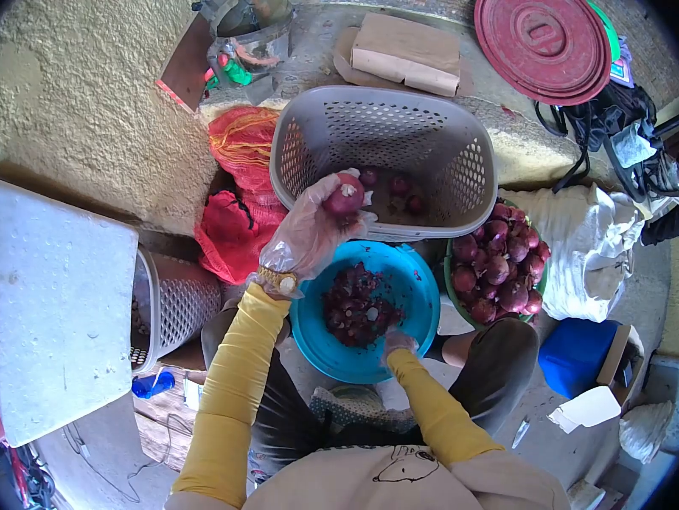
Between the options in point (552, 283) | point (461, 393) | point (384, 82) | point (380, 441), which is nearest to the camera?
point (380, 441)

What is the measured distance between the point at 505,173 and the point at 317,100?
2.156 ft

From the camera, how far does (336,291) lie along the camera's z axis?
2.749 ft

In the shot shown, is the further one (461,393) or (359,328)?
(359,328)

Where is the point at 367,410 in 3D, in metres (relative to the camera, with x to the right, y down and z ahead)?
(0.059, 0.305, 0.449)

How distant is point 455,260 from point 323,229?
0.351m

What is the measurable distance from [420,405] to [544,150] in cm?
74.2

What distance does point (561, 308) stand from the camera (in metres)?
0.611

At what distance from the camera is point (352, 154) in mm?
774

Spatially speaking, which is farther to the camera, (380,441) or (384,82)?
(384,82)

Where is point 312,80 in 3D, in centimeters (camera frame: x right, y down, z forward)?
(-6.2, -43.3, 54.8)

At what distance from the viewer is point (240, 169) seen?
578 millimetres

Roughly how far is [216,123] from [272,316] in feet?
1.767

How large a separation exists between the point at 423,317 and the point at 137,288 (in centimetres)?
88.4

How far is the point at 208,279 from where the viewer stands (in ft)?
2.463

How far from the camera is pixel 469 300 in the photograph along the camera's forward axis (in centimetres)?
55.9

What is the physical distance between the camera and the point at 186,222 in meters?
0.642

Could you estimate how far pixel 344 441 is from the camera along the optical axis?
35.3 cm

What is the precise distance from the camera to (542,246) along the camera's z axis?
0.515m

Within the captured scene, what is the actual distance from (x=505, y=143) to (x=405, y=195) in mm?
379

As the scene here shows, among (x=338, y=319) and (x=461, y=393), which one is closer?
(x=461, y=393)

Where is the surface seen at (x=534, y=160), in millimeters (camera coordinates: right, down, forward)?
(608, -290, 607)

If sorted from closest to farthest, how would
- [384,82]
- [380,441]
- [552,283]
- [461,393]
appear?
[380,441], [461,393], [384,82], [552,283]
